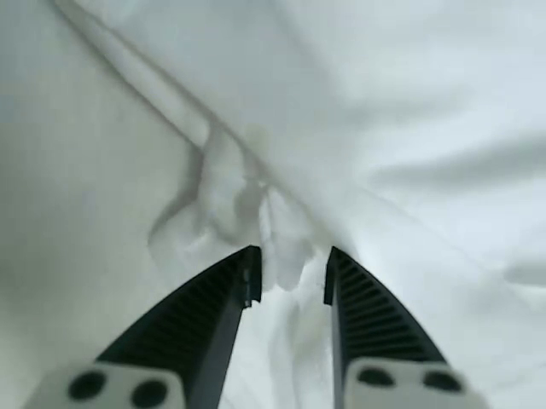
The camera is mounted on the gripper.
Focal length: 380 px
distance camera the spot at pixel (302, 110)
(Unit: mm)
125 mm

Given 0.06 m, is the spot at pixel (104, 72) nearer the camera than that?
nope

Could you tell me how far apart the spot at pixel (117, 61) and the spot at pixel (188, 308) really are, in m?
0.078 m

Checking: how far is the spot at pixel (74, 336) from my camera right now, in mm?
151 mm

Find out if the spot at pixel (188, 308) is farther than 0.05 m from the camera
yep

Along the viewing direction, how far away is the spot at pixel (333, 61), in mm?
120 mm

